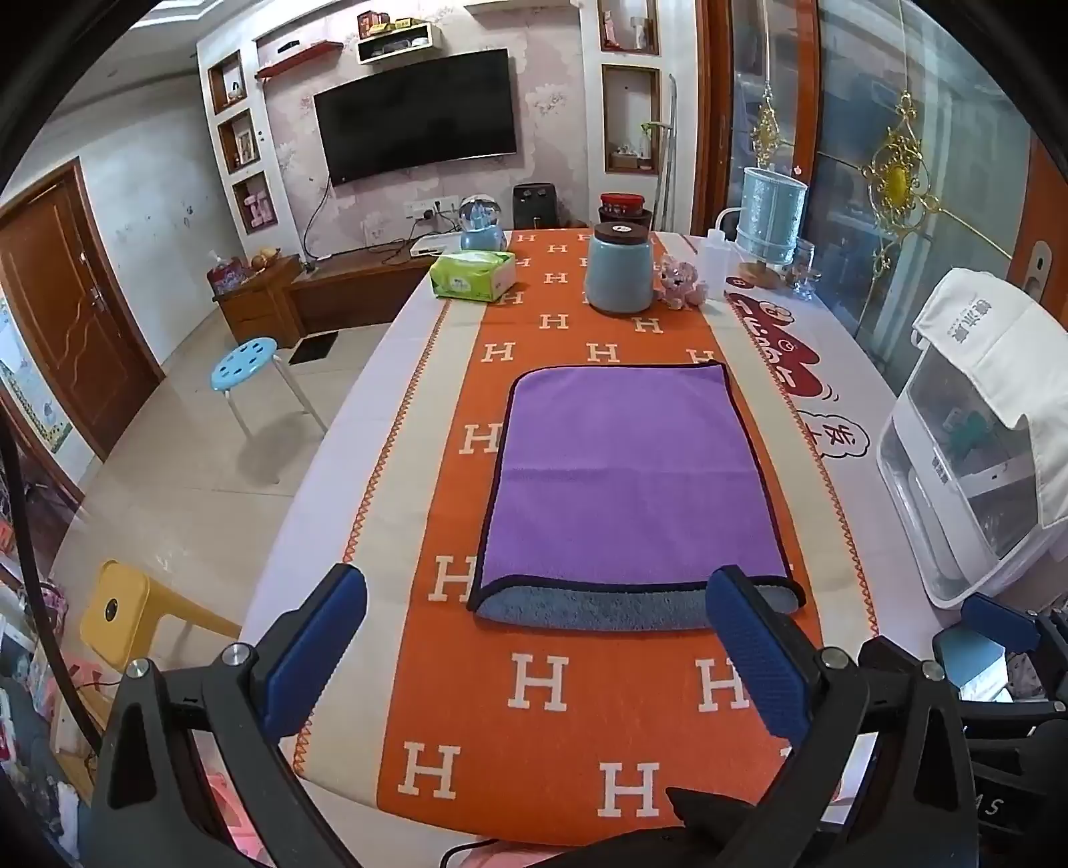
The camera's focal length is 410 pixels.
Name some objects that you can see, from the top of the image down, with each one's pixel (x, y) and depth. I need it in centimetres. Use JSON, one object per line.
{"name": "light blue cup", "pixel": [773, 203], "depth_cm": 59.2}
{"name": "white plastic bottle", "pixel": [717, 256], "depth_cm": 63.5}
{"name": "green tissue pack", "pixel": [471, 275], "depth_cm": 68.4}
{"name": "blue jar", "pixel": [619, 279], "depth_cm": 60.8}
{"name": "pink plush toy", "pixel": [679, 286], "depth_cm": 64.3}
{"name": "blue stool", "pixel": [241, 364], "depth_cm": 125.2}
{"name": "purple cloth", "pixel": [649, 477], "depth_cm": 42.0}

